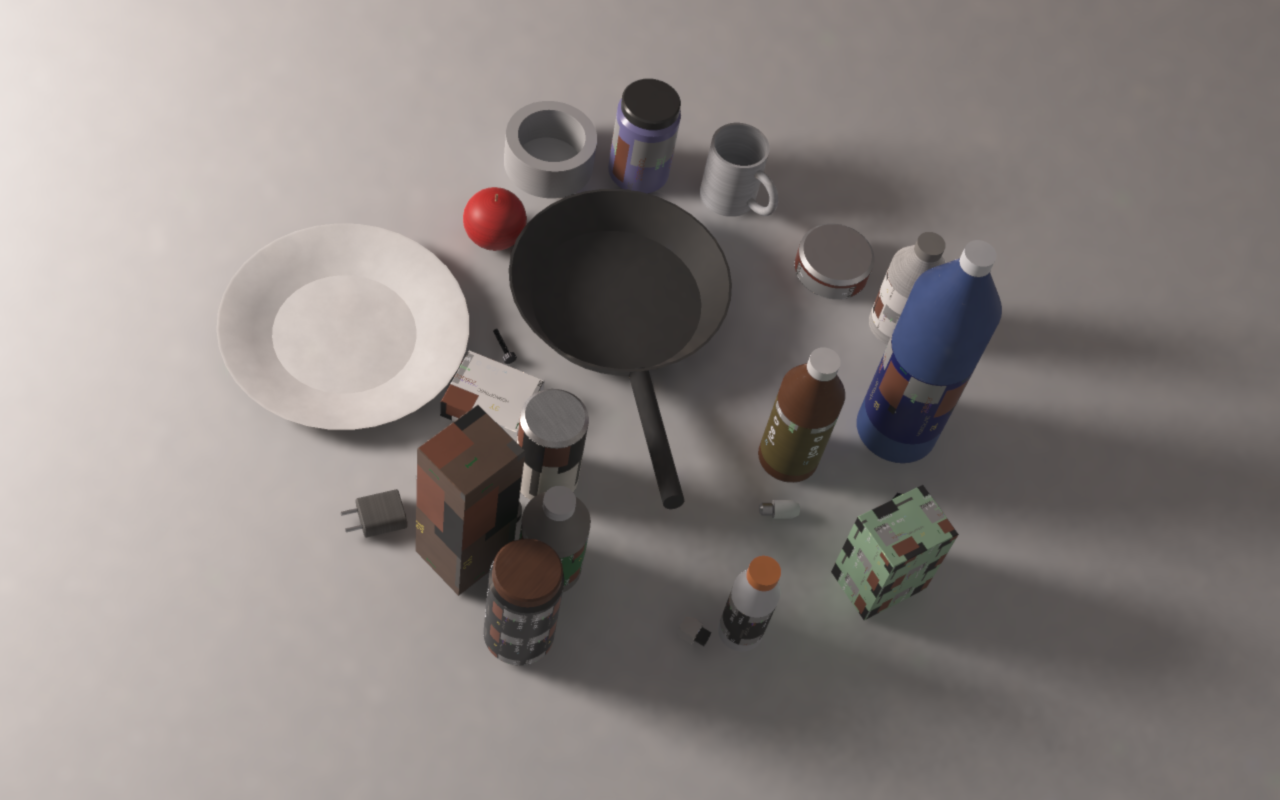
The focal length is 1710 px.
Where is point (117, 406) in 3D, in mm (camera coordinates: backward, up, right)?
(-1722, -7, -526)

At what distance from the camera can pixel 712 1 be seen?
2119 mm

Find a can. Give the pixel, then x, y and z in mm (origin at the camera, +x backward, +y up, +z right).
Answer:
(834,261), at (-1883, 153, 214)

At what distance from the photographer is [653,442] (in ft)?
5.59

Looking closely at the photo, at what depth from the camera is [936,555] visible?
1.64 meters

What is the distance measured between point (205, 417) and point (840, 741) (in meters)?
0.71

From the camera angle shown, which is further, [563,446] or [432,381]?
[432,381]

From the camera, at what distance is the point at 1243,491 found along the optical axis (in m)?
1.83

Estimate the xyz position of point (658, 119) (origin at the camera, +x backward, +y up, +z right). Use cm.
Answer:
(-184.2, 30.2, 2.0)

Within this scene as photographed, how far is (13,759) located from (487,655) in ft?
1.42

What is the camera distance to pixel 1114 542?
1777 mm

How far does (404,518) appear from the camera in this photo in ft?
5.48

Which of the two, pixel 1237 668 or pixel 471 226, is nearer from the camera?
pixel 1237 668

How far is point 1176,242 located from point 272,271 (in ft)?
3.40

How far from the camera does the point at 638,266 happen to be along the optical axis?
6.188 feet

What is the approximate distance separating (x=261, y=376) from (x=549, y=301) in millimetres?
317

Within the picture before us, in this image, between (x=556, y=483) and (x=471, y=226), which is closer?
(x=556, y=483)

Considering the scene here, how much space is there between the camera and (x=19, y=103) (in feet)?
6.26

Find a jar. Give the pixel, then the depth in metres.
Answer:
[644, 135], 1.854 metres
